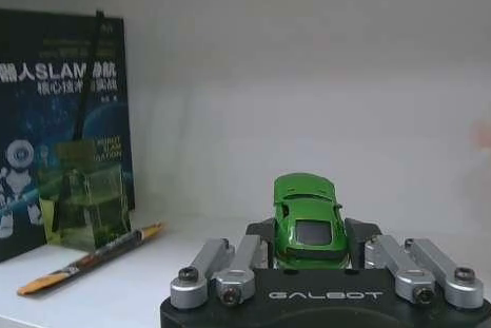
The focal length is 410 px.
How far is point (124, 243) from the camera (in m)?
0.42
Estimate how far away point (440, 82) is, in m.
0.38
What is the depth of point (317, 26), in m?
0.42
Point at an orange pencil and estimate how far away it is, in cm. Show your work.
Location: (91, 256)
Edge pixels: (20, 296), (161, 225)
Apparent span = √((161 − 20)² + (296 − 225)²) = 158 px
Physical span ≈ 14.4 cm
Distance from the camera = focal length × physical span / apparent span = 410 × 14.4 / 158 = 37.4 cm
